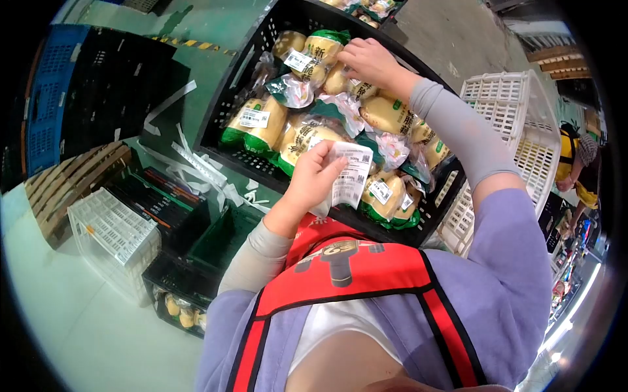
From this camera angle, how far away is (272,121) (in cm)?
40.3

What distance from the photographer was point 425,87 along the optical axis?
0.836 ft

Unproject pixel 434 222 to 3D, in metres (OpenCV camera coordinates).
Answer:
(0.343, 0.079, 0.453)

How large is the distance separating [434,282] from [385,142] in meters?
0.322

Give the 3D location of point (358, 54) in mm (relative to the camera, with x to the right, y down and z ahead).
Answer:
(99, -257, 301)

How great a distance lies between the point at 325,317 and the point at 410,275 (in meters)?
0.108

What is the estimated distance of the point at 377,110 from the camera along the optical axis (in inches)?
15.88

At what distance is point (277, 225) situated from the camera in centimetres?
30.5

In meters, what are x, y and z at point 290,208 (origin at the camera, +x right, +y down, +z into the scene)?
(-0.023, 0.024, 0.303)

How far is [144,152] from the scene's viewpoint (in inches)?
45.52

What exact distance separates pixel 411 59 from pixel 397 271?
15.47 inches

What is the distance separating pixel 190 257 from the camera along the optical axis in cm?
77.2

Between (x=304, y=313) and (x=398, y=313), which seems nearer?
(x=398, y=313)

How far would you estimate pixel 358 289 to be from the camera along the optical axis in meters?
0.200

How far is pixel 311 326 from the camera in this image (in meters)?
0.189

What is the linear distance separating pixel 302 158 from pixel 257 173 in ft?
0.418

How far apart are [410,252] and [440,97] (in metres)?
0.246

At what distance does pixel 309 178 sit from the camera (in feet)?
0.987

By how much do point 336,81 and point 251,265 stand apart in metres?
0.414

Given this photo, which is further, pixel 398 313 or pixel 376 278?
pixel 376 278
